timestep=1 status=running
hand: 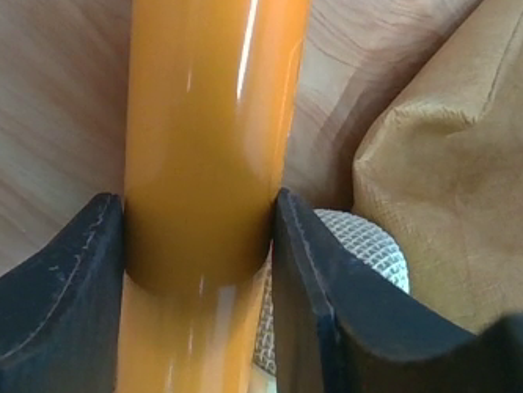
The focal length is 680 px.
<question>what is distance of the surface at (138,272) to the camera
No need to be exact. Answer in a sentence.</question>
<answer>Along the camera's viewing axis, the surface at (138,272) is 13 centimeters out.</answer>
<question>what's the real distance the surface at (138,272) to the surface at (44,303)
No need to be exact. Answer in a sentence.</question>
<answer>The surface at (138,272) and the surface at (44,303) are 5 centimeters apart.</answer>
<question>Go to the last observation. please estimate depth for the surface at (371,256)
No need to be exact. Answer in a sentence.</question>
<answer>The camera sees the surface at (371,256) at a depth of 18 centimeters.</answer>
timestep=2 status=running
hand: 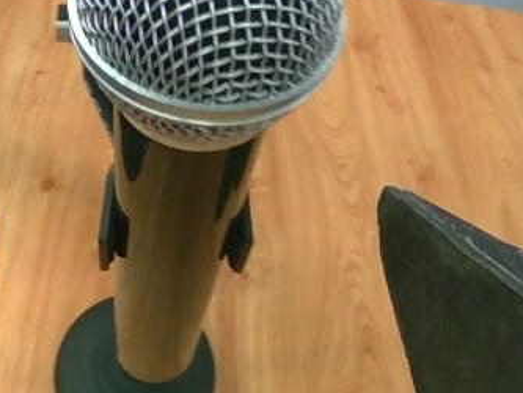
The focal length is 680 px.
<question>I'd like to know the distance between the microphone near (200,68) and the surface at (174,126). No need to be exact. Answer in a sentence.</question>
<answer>As the crow flies, the microphone near (200,68) to the surface at (174,126) is 2 centimeters.</answer>
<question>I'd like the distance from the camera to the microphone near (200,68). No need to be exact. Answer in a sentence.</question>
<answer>Relative to the camera, the microphone near (200,68) sits at a depth of 12 centimeters.</answer>
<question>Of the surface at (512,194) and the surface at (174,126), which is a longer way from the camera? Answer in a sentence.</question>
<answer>From the camera's viewpoint, the farther of the surface at (512,194) and the surface at (174,126) is the surface at (512,194).</answer>
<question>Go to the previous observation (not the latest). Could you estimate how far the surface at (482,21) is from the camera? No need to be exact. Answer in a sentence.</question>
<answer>The estimated depth of the surface at (482,21) from the camera is 22 centimeters.</answer>
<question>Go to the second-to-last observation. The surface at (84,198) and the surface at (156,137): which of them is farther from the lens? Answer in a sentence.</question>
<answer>Between the surface at (84,198) and the surface at (156,137), the one lying at greater depth is the surface at (84,198).</answer>
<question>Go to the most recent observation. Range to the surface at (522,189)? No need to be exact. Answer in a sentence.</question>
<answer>The distance between the lens and the surface at (522,189) is 68 centimeters.</answer>
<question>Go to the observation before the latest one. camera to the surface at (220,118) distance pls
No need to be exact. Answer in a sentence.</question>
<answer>The surface at (220,118) has a depth from the camera of 12 centimeters.</answer>
